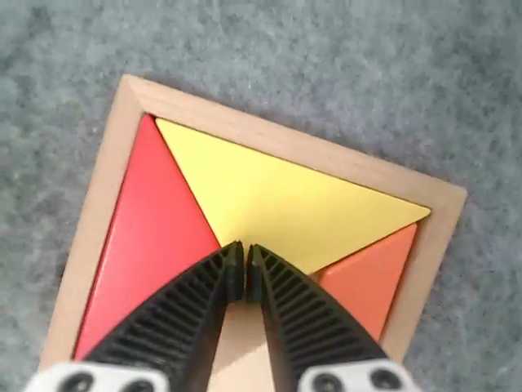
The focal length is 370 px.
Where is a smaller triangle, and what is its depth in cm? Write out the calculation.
Location: (361, 281)
Opposite edges: (337, 262), (397, 282)
Apparent size = √((397 - 337)² + (282 - 262)²) = 63 px
True size ≈ 2.3 cm
Depth = focal length · true size / apparent size = 370 · 2.3 / 63 = 13.5 cm
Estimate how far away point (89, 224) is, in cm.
13.2
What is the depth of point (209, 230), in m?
0.132
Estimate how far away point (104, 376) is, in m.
0.072
